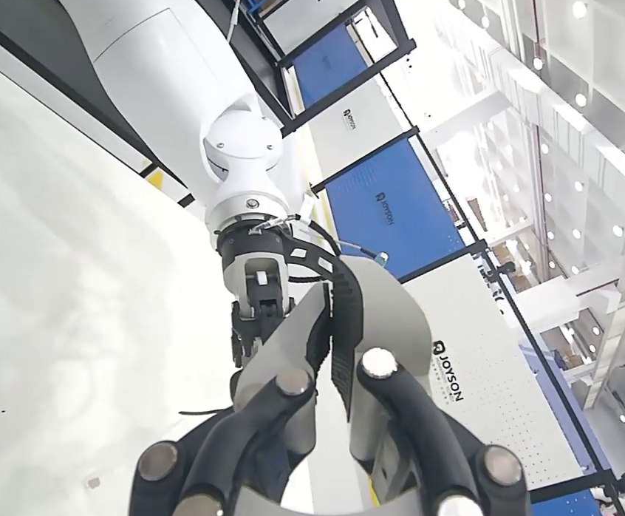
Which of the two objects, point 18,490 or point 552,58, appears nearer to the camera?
point 18,490

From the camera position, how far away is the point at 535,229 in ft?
18.829

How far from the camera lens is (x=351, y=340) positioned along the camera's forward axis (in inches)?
3.99

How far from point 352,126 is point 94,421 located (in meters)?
2.560

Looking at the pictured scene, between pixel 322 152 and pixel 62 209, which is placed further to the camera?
pixel 322 152

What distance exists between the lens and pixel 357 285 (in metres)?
0.102

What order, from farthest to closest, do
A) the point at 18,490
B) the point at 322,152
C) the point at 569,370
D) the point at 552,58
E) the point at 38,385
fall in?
the point at 569,370
the point at 552,58
the point at 322,152
the point at 38,385
the point at 18,490

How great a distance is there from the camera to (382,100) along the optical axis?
101.00 inches

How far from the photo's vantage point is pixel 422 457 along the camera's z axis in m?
0.066

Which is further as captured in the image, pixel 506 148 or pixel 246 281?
pixel 506 148

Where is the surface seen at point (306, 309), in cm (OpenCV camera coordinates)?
(-0.2, 1.7, 11.1)

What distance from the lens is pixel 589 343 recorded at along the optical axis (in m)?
5.301

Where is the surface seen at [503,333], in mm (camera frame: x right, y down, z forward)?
(962, 407, 1755)

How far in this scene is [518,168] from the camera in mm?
5579

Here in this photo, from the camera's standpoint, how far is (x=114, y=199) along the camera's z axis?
1.524 feet

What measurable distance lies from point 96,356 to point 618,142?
5.427 meters

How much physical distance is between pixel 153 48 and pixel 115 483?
1.246 feet

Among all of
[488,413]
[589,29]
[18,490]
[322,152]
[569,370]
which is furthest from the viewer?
[569,370]

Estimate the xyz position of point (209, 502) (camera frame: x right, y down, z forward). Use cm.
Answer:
(-1.7, 4.1, 5.9)

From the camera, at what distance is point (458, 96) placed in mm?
5472

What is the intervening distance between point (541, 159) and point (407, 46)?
5.555 m

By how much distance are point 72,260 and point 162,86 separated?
0.209 m

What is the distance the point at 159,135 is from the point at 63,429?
266mm
